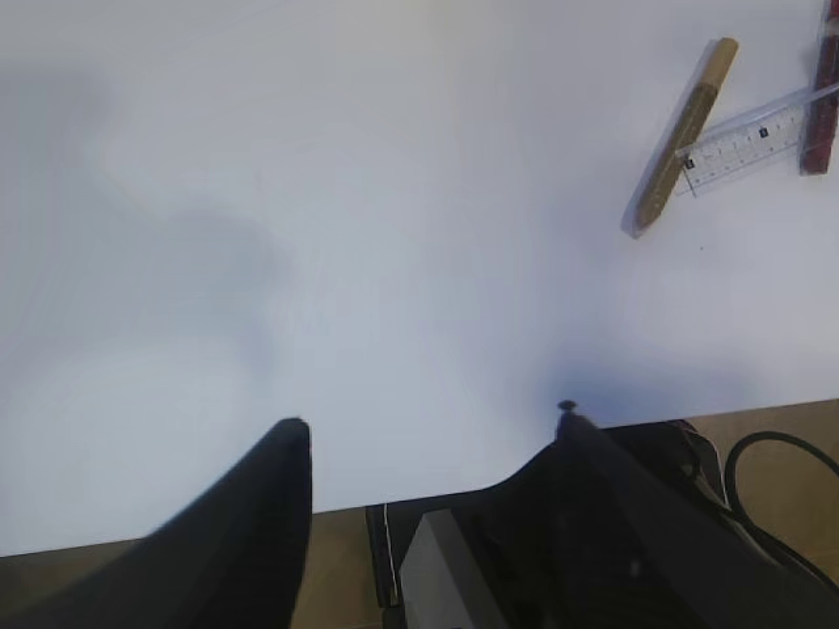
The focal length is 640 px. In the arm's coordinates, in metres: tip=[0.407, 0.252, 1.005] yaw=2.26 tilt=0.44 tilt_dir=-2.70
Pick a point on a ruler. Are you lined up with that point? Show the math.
Ruler: pixel (767, 134)
Going straight down, the gripper lands at: (375, 374)
Offset right in the image ≈ 0.232 m
Offset up in the image ≈ 0.145 m
Image right, in the arm's axes = (cos(yaw), sin(yaw)) = (cos(2.26), sin(2.26)) = (-0.636, 0.772)
Image up, in the arm's axes = (-sin(yaw), cos(yaw)) = (-0.772, -0.636)
Move = offset right × image right + offset up × image up = 0.232 × (-0.636, 0.772) + 0.145 × (-0.772, -0.636) = (-0.259, 0.087) m
New position = tip + move = (0.407, 0.252) + (-0.259, 0.087) = (0.148, 0.339) m
Distance to move = √((-0.259)² + 0.087²) = 0.273 m
Lined up (within 0.02 m)? 0.273 ≥ 0.02, so no
